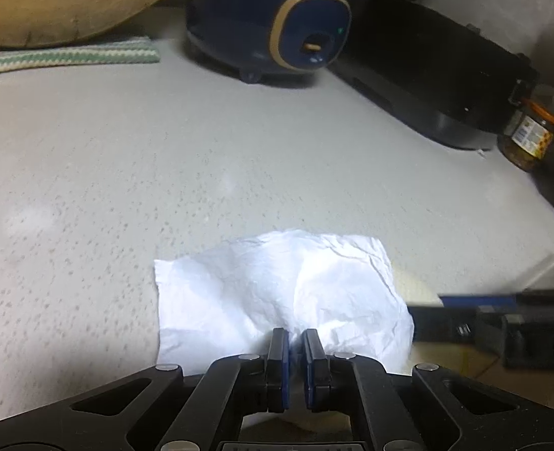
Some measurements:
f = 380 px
Estimate depth: the tissue at (x=285, y=289). Use a full sentence. -> Along the camera's viewing axis, the tissue at (x=285, y=289) is 16.1 centimeters out.
For the log: distance between the jar at (x=530, y=135) and the speckled counter at (x=98, y=178)? Use a full sentence. -> Measured point to point, the jar at (x=530, y=135) and the speckled counter at (x=98, y=178) are 63.5 centimeters apart.
Does the black appliance at (x=431, y=82) lie farther from the camera than the blue cooker at (x=275, y=16)? True or false? -> true
Which has more distance from the camera: the speckled counter at (x=98, y=178) or the jar at (x=530, y=135)? Use a full sentence. -> Seen from the camera, of the jar at (x=530, y=135) and the speckled counter at (x=98, y=178) the further one is the jar.
